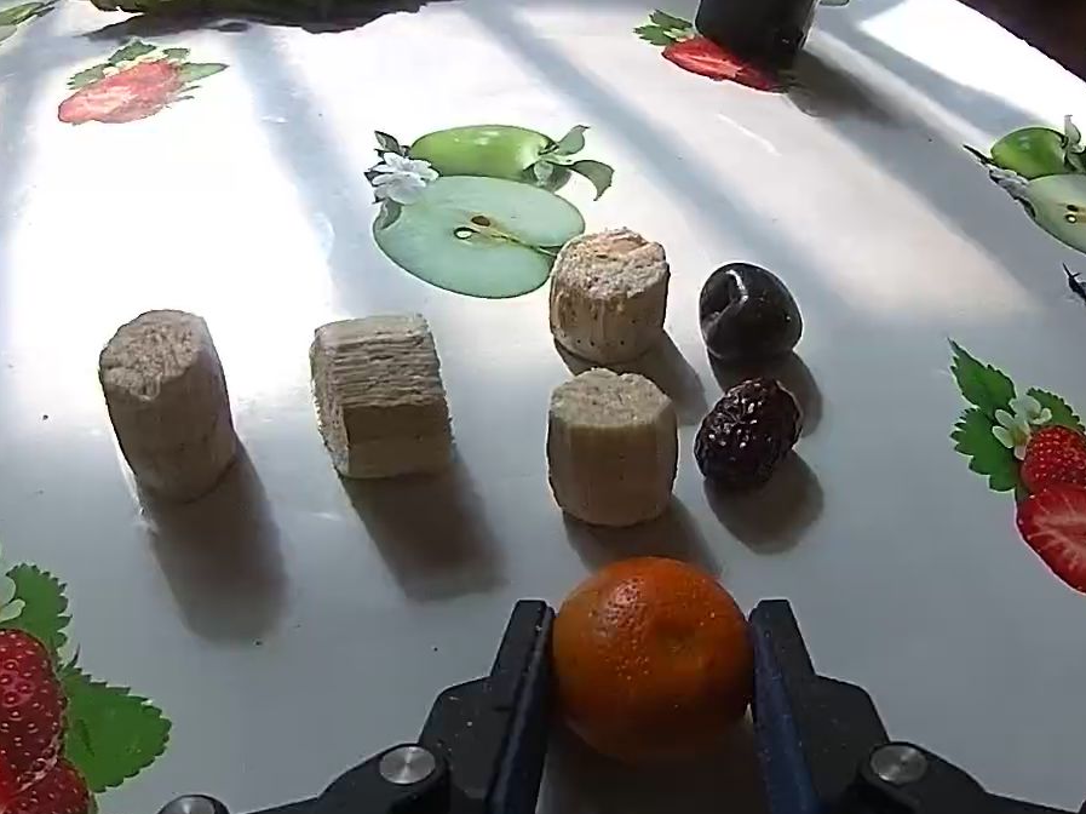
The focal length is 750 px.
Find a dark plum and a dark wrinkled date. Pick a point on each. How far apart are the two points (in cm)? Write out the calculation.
Dark plum: at (750, 309), depth ≈ 17.2 cm
Dark wrinkled date: at (750, 430), depth ≈ 15.2 cm
Offset across the image ≈ 2.8 cm
Depth offset = 17.2 - 15.2 = 2.0 cm
Distance = sqrt(offset across the image^2 + depth offset^2) = sqrt(2.8^2 + 2.0^2) = 3.4 cm
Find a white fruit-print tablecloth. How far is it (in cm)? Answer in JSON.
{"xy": [174, 177], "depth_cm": 18.8}
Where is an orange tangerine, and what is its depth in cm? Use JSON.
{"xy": [653, 657], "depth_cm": 10.2}
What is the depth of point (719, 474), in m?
0.154
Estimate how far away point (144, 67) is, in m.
0.232
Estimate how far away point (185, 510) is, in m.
0.127
